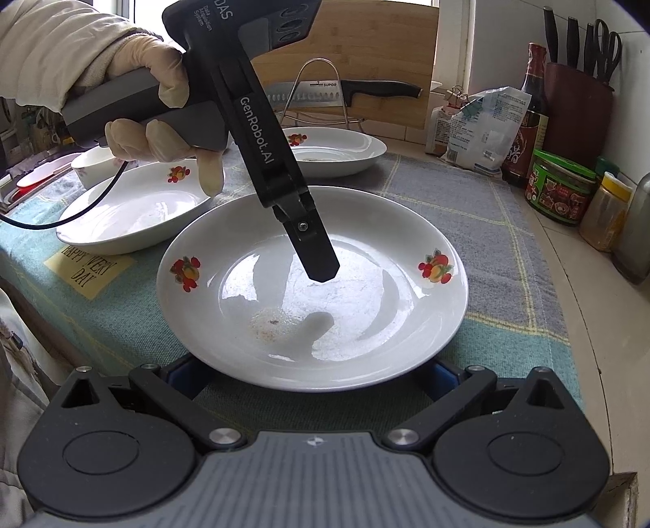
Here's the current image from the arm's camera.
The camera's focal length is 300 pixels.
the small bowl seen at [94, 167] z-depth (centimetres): 27.5
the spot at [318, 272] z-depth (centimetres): 15.6
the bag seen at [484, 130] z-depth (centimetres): 36.0
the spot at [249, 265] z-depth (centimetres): 20.0
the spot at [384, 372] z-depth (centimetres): 11.2
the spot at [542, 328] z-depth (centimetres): 16.2
